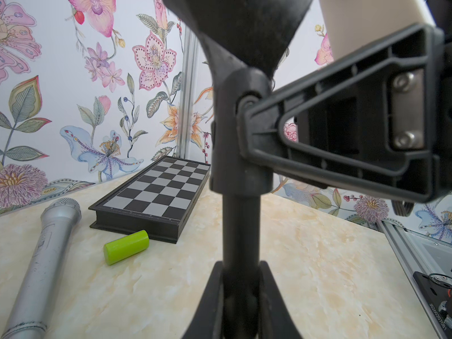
compared to the glossy lime-green cylinder, the microphone is more to the left in this shot.
If the robot picked up the microphone, it would carry it to the chessboard seen at <162, 194> by moving it to the right in the frame.
the chessboard seen at <162, 194> is the destination; in depth from the camera, the microphone goes farther
In image terms, the vertical direction the chessboard seen at <162, 194> must move to reach the microphone is down.
Along the image's vertical axis, the glossy lime-green cylinder is displaced from the chessboard seen at <162, 194> in this direction: down.
